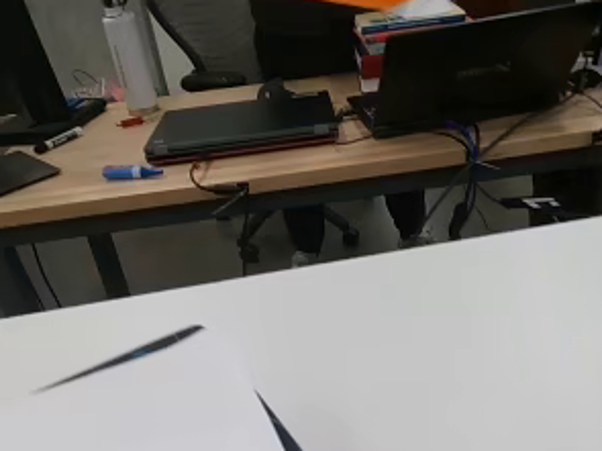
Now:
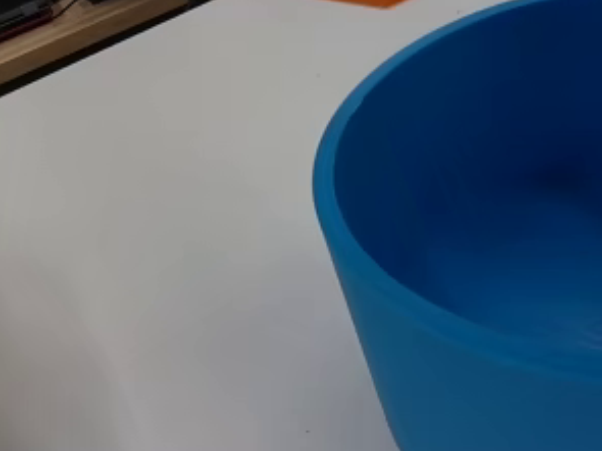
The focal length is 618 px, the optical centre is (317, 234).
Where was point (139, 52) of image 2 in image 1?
[482, 263]
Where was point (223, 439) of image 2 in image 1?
out of view
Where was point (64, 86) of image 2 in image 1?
[406, 276]
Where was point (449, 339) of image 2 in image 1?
out of view
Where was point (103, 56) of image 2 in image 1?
[442, 252]
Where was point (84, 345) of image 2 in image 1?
out of view
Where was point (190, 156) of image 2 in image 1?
[563, 435]
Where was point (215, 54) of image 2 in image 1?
[570, 300]
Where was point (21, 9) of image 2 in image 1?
[315, 127]
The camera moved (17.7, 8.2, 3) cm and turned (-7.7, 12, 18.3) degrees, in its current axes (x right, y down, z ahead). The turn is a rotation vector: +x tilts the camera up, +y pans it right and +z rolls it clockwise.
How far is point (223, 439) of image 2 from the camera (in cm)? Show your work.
Same point in image 1: out of view, so can't triangulate
Estimated depth ≈ 24.6 cm
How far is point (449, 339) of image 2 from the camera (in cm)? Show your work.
Same point in image 1: out of view, so can't triangulate
Estimated depth ≈ 13.1 cm
